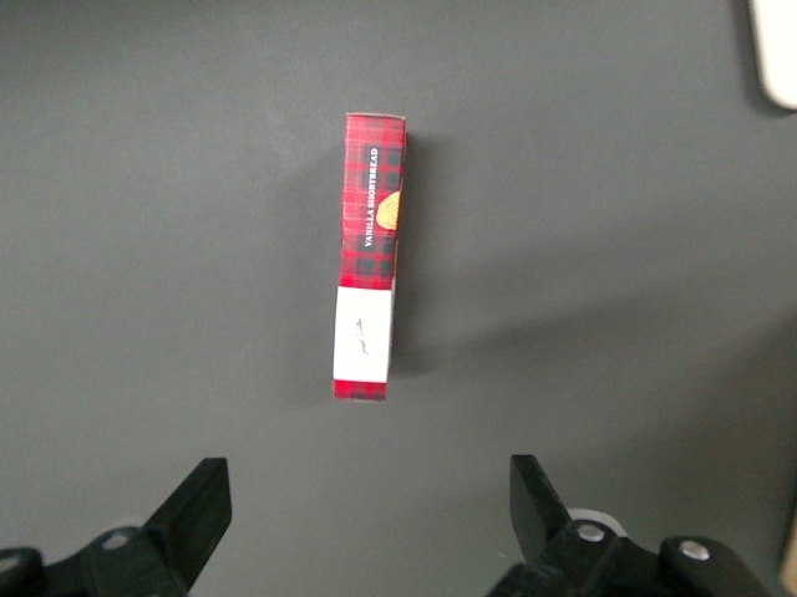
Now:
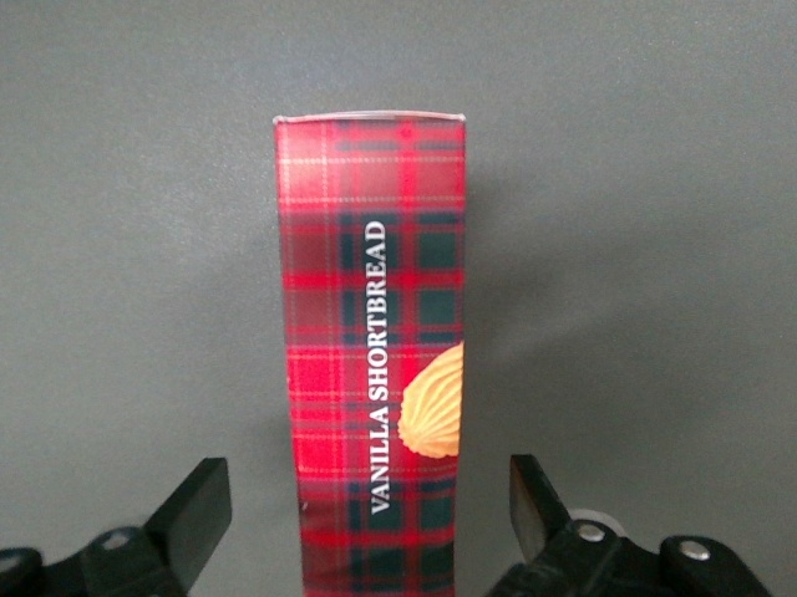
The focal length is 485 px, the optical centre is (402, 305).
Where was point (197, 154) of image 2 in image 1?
[296, 116]
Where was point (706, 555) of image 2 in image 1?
on the gripper
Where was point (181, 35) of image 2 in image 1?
[294, 60]
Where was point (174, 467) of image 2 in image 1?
[269, 269]
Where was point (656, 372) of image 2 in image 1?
[506, 243]
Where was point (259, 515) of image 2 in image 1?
[308, 298]
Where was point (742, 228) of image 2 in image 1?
[551, 175]
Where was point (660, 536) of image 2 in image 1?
[504, 328]
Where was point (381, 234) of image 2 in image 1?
[374, 153]
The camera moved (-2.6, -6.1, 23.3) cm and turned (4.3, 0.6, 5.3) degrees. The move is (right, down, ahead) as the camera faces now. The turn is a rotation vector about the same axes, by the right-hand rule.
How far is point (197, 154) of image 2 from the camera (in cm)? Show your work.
Same point in image 1: (296, 116)
Lens distortion: small
Without the rotation = (296, 116) rotated by (-4.3, -0.6, -5.3) degrees = (278, 167)
Disparity in x = 278 - 197 = 81 px
Pixels from centre = 278 - 402 = -124 px
Depth = (focal length * move right - pixels from centre * move ahead) / disparity = (485 * (-2.6) - (-124) * 23.3) / 81 = (-1261 - (-2889.2)) / 81 = 1628.2 / 81 = 20.1 cm
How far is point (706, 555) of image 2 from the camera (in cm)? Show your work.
Same point in image 1: it moves with the camera, so can't triangulate
Estimated depth: about 9.2 cm
